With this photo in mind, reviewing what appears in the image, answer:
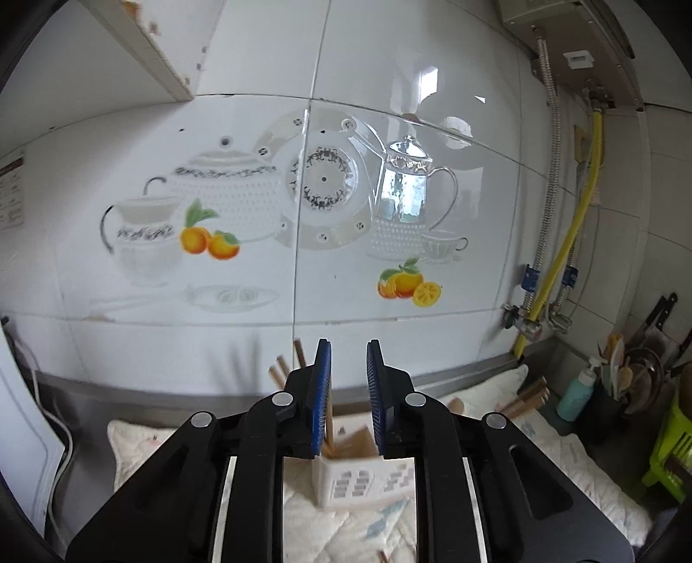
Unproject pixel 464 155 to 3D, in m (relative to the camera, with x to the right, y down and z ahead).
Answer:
(0.153, -0.164, 0.300)

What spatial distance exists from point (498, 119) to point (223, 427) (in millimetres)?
448

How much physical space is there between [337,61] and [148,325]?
0.367 meters

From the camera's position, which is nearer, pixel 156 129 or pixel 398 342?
pixel 156 129

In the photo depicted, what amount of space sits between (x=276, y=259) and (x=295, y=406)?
22.0cm

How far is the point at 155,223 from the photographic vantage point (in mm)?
217

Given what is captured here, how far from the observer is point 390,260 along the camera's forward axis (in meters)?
0.316

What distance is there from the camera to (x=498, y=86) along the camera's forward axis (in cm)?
27.9

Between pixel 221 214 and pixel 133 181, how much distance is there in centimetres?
11.2

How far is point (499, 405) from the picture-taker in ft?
1.500

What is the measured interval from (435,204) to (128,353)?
43.7 centimetres

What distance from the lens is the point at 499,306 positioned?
1.359 ft

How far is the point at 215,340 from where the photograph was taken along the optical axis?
10.99 inches

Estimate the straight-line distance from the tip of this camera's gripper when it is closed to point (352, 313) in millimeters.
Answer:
193

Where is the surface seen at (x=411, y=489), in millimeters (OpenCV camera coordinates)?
(85, 286, 273)

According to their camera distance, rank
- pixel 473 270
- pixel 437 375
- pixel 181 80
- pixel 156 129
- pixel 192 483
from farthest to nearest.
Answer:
pixel 437 375
pixel 473 270
pixel 156 129
pixel 181 80
pixel 192 483

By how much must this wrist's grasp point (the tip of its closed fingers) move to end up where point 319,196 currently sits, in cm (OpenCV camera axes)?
(-3.0, -12.1, 13.5)

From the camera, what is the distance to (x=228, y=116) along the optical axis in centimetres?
20.8

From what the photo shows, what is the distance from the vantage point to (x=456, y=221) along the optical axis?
32.9 cm

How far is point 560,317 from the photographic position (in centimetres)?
41.7

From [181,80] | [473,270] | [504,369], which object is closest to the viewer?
[181,80]

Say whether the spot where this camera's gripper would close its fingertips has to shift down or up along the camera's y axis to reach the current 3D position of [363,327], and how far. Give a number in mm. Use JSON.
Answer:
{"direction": "down", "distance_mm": 25}

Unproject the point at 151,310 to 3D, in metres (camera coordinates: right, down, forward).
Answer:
(-0.226, 0.035, 0.242)

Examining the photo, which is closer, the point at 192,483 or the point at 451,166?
the point at 192,483

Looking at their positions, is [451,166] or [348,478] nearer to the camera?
[348,478]

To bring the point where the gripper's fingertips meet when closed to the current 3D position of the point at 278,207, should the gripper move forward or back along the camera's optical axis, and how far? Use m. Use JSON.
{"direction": "forward", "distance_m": 0.126}

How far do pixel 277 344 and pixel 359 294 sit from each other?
116mm
